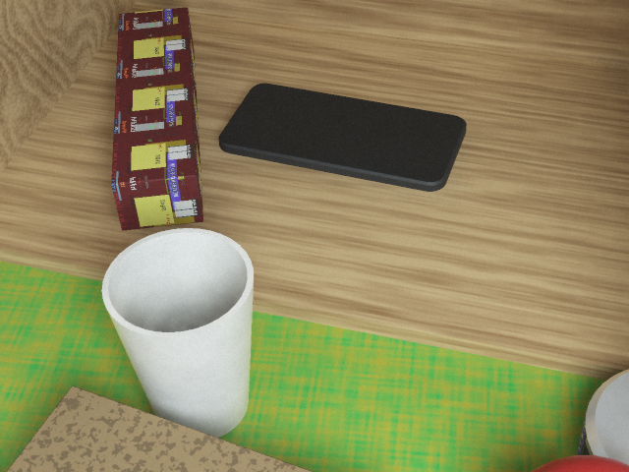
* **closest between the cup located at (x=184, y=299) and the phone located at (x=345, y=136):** the cup
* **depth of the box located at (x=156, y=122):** 649 mm
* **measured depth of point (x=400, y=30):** 774 mm
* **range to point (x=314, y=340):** 575 mm
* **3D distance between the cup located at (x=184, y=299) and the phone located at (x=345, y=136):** 199 mm
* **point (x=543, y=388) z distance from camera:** 543 mm
